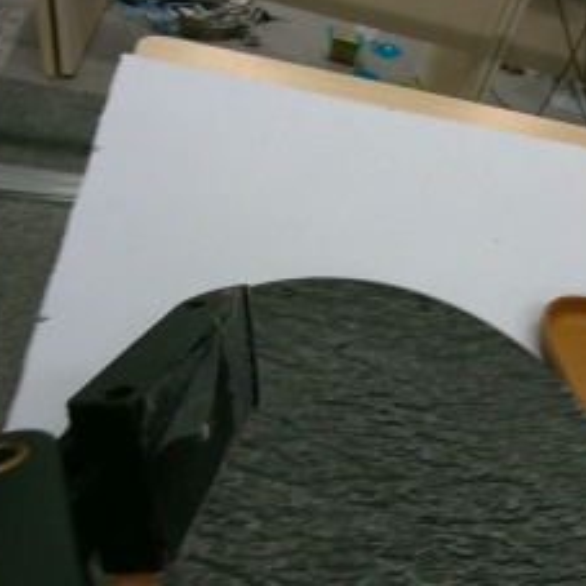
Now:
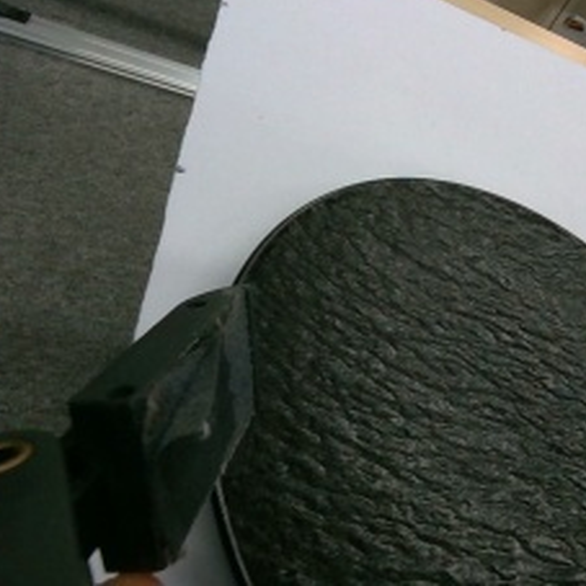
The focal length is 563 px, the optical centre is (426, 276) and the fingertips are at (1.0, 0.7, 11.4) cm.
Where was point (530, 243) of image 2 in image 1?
[399, 318]
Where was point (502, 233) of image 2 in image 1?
[369, 315]
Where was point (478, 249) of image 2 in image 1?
[345, 335]
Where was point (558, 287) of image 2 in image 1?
[433, 356]
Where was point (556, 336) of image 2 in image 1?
[432, 405]
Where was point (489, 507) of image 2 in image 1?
out of view
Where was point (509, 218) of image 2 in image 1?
[375, 298]
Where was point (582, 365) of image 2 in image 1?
[461, 428]
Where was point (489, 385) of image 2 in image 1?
[357, 470]
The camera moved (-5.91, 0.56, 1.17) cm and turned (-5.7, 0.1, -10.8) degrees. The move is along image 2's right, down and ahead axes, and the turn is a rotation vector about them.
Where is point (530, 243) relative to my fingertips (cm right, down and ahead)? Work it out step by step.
Same point in image 1: (399, 318)
Lens distortion: small
With the camera's turn undone = (399, 318) rotated by (5.7, -0.1, 10.8) degrees = (396, 256)
Shift in x = 396 - 530 = -134 px
Pixels from centre = 396 - 426 = -30 px
Depth = (focal length × move right - pixels from centre × move ahead) / shift = (563 × (-5.91) - (-30) × 1.17) / (-134) = (-3327.33 - (-35.1)) / (-134) = -3292.23 / (-134) = 24.6 cm
Right of the camera = (x - centre x) × depth / focal length = (530 - 426) × 24.6 / 563 = 4.5 cm
Down from the camera = (y - centre y) × depth / focal length = (243 - 276) × 24.6 / 563 = -1.4 cm
Offset = (right, down, depth) - fingertips = (4.5, -1.4, 24.6) - (1.0, 0.7, 11.4) = (3.5, -2.1, 13.2) cm
Between the fingers? no
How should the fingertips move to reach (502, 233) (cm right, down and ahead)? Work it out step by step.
Same point in image 1: (369, 315)
Lens distortion: small
With the camera's turn undone = (369, 315) rotated by (5.7, -0.1, 10.8) degrees = (367, 248)
Shift in x = 367 - 502 = -135 px
Pixels from centre = 367 - 426 = -59 px
Depth = (focal length × move right - pixels from centre × move ahead) / shift = (563 × (-5.91) - (-59) × 1.17) / (-135) = (-3327.33 - (-69.03)) / (-135) = -3258.3 / (-135) = 24.1 cm
Right of the camera = (x - centre x) × depth / focal length = (502 - 426) × 24.1 / 563 = 3.3 cm
Down from the camera = (y - centre y) × depth / focal length = (233 - 276) × 24.1 / 563 = -1.8 cm
Offset = (right, down, depth) - fingertips = (3.3, -1.8, 24.1) - (1.0, 0.7, 11.4) = (2.3, -2.5, 12.7) cm
Between the fingers? no
